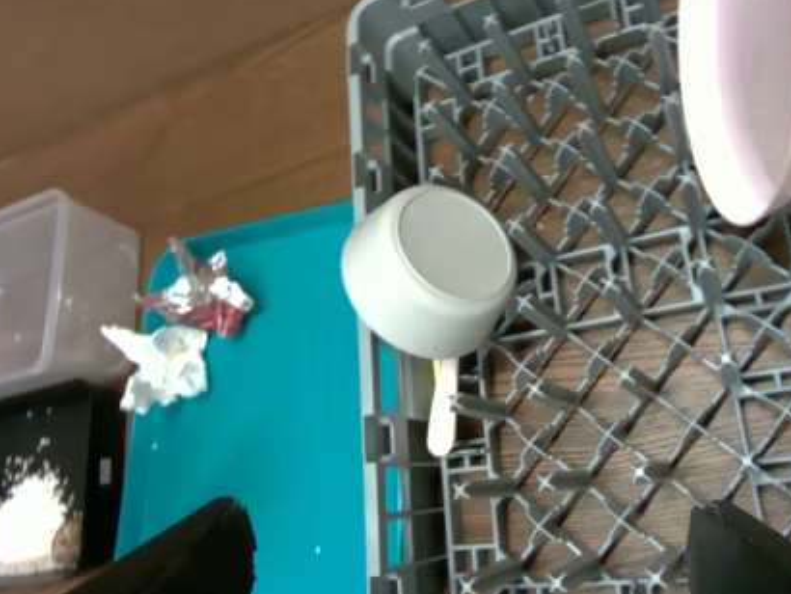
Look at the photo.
how should u move the fingers to reach the white dish at (x=759, y=4) (side, height, depth)
A: left: 16 centimeters, then up: 8 centimeters, then forward: 31 centimeters
B: right: 16 centimeters, then down: 8 centimeters, then forward: 31 centimeters
C: left: 16 centimeters, then down: 8 centimeters, then forward: 31 centimeters
D: right: 16 centimeters, then up: 8 centimeters, then forward: 31 centimeters
D: right: 16 centimeters, then up: 8 centimeters, then forward: 31 centimeters
how far from the large grey plastic dishwasher rack at (x=691, y=332) are the gripper tips right now
A: 20 centimeters
B: 35 centimeters
B: 35 centimeters
